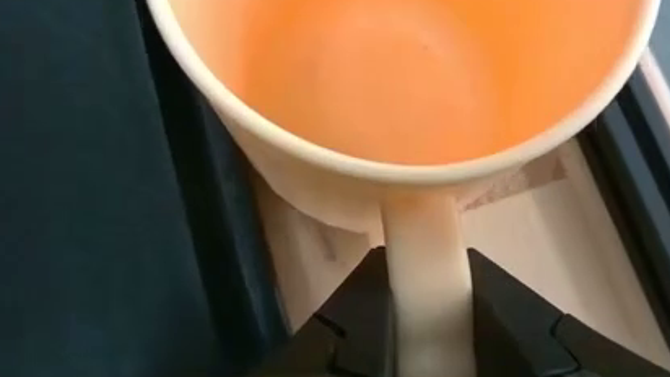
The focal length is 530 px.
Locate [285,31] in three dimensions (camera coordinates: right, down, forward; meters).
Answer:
(-0.014, -0.045, 0.152)

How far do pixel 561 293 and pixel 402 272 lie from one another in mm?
96

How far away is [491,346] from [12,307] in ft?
0.470

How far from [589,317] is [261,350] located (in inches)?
4.03

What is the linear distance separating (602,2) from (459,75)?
54mm

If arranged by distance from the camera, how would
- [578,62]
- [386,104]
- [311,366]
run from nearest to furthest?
1. [311,366]
2. [578,62]
3. [386,104]

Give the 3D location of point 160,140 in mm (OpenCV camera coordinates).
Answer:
(-55, -15, 173)

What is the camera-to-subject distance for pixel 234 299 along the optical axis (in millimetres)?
158

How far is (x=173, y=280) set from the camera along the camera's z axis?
163mm

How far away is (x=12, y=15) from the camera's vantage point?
18.2 centimetres

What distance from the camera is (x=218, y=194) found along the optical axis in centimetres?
16.4

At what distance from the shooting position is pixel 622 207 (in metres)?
0.164

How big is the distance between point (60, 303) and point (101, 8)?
9.6 cm

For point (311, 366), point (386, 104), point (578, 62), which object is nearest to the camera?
point (311, 366)

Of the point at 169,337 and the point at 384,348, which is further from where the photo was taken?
the point at 169,337

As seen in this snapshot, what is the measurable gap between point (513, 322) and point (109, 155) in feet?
0.462

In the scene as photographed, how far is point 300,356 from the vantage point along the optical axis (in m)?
0.065

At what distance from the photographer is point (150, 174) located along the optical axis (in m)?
0.171

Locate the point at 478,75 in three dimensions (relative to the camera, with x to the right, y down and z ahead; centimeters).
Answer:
(4.2, -3.3, 15.0)

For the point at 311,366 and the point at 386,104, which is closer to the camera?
the point at 311,366

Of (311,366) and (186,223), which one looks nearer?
(311,366)

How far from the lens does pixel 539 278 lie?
0.163 meters

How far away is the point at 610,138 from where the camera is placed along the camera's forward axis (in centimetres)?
16.0
